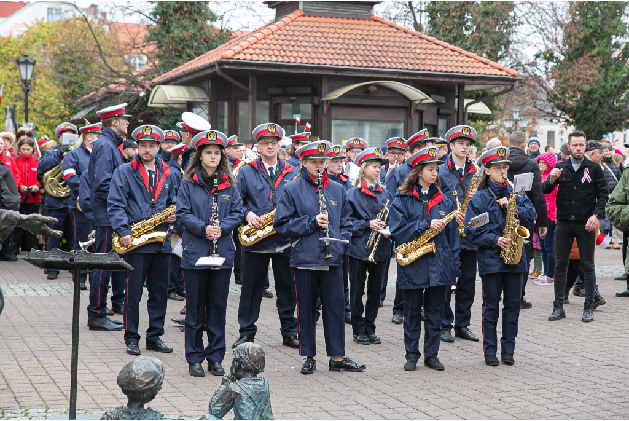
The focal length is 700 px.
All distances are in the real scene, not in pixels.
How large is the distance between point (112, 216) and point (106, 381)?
178cm

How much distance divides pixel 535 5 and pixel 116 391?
2999cm

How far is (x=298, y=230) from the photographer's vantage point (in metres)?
6.60

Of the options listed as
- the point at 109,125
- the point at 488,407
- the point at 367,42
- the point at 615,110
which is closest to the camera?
the point at 488,407

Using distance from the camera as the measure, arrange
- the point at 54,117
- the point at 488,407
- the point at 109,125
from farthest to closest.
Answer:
the point at 54,117 → the point at 109,125 → the point at 488,407

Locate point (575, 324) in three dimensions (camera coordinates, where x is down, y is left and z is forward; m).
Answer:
(1.47, -3.39, 9.02)

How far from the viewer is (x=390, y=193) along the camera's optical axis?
30.0 feet

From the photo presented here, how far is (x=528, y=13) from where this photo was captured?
1237 inches

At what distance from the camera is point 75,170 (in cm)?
1059

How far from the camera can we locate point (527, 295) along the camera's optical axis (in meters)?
11.1

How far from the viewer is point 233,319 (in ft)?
30.2

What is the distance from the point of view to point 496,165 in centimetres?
730

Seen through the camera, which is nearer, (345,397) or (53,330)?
(345,397)

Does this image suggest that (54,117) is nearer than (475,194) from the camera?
No

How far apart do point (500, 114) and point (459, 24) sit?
13.3 metres

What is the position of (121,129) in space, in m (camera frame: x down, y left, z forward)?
(-0.96, 2.29, 8.27)

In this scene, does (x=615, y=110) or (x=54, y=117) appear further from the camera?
(x=54, y=117)

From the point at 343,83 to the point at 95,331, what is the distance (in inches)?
483

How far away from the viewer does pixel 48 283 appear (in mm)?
11797

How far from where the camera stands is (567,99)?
31094mm

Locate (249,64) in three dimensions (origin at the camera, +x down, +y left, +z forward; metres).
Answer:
(-3.69, 1.66, 17.64)

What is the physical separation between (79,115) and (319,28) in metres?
16.8

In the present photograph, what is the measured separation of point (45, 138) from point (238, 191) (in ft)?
36.9
